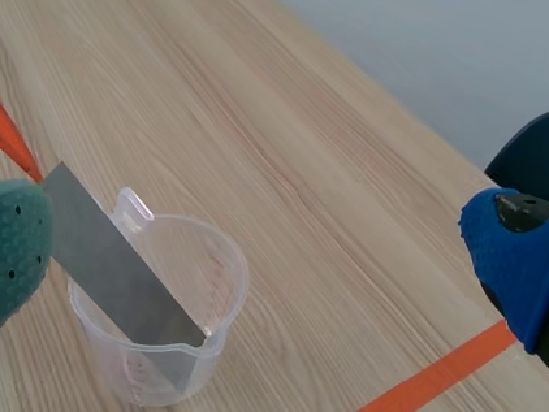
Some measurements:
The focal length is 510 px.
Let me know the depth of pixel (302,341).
361 millimetres
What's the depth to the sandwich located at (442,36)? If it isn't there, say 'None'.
None
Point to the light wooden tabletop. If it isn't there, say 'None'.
(311,143)
